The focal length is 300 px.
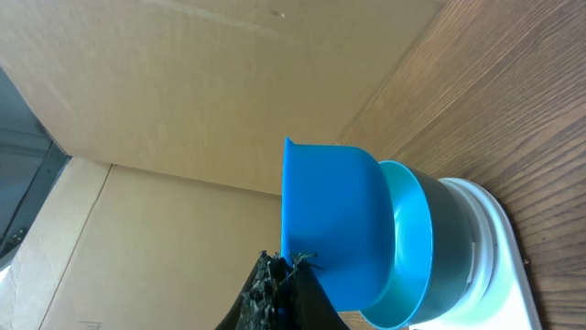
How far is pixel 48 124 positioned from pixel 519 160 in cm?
99.9

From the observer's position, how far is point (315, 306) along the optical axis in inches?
2.45

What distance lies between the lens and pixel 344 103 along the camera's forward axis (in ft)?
2.042

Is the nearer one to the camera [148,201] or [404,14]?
[404,14]

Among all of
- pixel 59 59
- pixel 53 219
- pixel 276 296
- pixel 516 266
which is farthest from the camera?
pixel 53 219

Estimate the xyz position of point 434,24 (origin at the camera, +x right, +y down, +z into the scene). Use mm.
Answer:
(212, -205, 434)

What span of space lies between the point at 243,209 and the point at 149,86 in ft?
1.767

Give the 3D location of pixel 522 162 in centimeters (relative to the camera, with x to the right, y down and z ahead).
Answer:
(21.6, -0.1, 27.5)

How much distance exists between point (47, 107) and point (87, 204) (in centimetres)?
31.8

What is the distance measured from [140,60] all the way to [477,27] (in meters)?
0.554

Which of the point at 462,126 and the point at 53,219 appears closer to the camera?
the point at 462,126

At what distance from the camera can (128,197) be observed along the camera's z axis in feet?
3.068

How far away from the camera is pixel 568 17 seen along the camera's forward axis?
258 mm

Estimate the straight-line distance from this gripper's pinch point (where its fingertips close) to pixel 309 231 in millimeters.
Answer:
14

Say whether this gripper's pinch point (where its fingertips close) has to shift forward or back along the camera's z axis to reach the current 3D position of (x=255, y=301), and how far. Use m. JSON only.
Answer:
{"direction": "back", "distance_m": 0.031}

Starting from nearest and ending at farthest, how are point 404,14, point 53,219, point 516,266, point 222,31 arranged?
point 516,266 < point 404,14 < point 222,31 < point 53,219

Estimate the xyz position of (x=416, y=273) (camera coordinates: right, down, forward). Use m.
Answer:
(0.142, 0.124, 0.333)

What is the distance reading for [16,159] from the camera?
2419 mm

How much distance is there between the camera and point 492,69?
0.324m

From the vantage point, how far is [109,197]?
0.920 metres

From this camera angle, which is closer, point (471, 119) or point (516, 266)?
point (516, 266)

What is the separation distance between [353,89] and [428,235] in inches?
13.60

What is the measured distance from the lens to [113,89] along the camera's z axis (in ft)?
2.106

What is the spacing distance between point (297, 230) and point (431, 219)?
175mm

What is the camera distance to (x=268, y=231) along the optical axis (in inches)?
40.78

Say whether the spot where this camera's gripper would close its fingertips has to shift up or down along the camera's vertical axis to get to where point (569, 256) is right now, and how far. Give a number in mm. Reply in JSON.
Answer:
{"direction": "down", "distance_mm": 37}

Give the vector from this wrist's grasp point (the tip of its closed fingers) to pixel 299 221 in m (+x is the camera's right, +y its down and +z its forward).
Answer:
(0.003, -0.016, 0.004)
